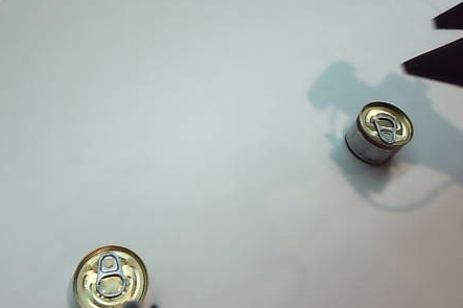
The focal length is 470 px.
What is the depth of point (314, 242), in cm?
42.8
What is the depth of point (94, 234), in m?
0.403
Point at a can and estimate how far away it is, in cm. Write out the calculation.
Location: (383, 131)
Edge pixels: (355, 155), (400, 110)
Apparent size = √((400 - 355)² + (155 - 110)²) = 64 px
True size ≈ 6.4 cm
Depth = focal length × true size / apparent size = 470 × 6.4 / 64 = 47.0 cm
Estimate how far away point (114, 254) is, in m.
0.322
